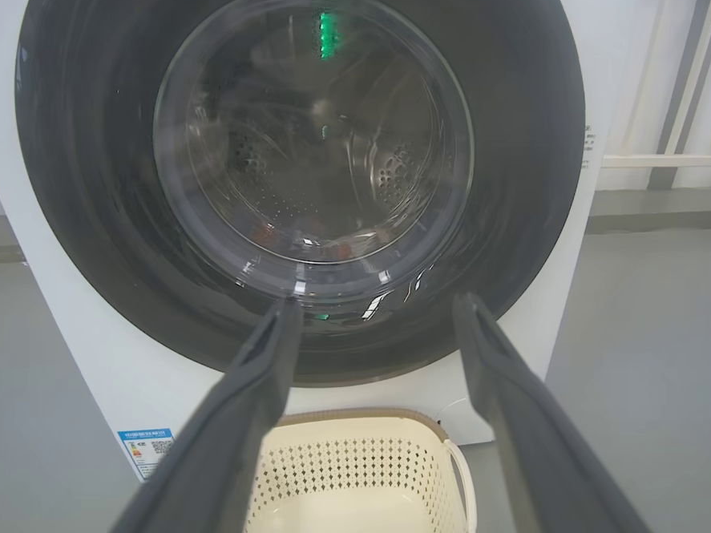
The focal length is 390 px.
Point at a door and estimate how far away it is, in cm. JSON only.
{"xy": [518, 115], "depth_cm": 34.1}
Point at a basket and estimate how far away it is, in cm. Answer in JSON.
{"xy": [357, 417], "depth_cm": 49.7}
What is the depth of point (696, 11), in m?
1.047
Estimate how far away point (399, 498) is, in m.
0.520
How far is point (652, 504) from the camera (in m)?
0.507
